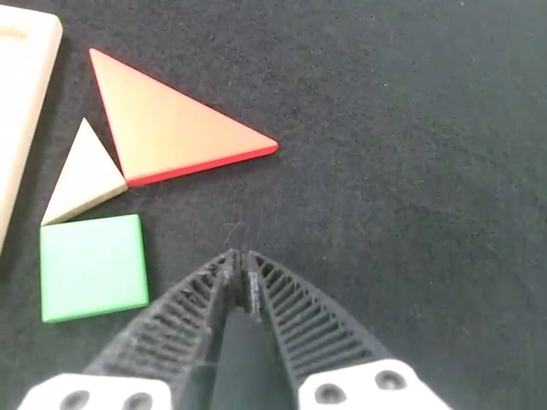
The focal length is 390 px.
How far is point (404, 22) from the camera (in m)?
0.22
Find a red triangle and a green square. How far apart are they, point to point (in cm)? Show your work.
Red triangle: pixel (172, 128), depth ~ 16.9 cm
Green square: pixel (92, 267), depth ~ 14.2 cm
Offset in the image plane ~ 6.0 cm
Depth offset = 16.9 - 14.2 = 2.7 cm
Distance = sqrt(offset in the image plane**2 + depth offset**2) = sqrt(6.0**2 + 2.7**2) = 6.6 cm
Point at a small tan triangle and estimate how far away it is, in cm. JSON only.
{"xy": [84, 175], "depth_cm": 15.5}
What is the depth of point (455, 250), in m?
0.18
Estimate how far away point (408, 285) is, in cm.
17.3
